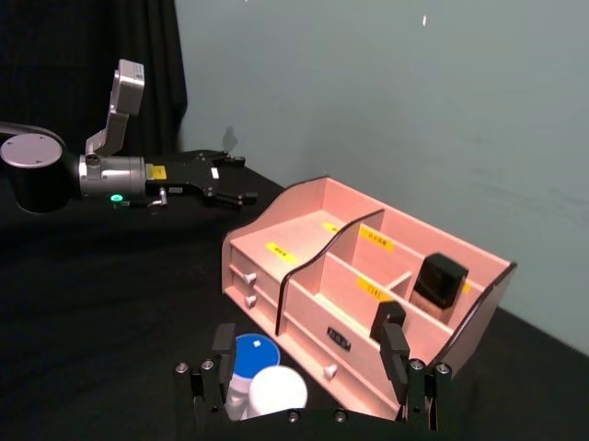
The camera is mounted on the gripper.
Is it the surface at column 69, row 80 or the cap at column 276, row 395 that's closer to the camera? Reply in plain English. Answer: Looking at the surface at column 69, row 80 and the cap at column 276, row 395, what sits nearer the lens is the cap at column 276, row 395.
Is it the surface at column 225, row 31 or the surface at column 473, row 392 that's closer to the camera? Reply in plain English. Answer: Looking at the surface at column 225, row 31 and the surface at column 473, row 392, what sits nearer the lens is the surface at column 473, row 392.
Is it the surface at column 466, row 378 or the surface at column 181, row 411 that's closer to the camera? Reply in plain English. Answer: Looking at the surface at column 466, row 378 and the surface at column 181, row 411, what sits nearer the lens is the surface at column 181, row 411.
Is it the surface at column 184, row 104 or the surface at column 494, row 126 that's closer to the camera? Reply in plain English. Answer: Looking at the surface at column 184, row 104 and the surface at column 494, row 126, what sits nearer the lens is the surface at column 494, row 126.
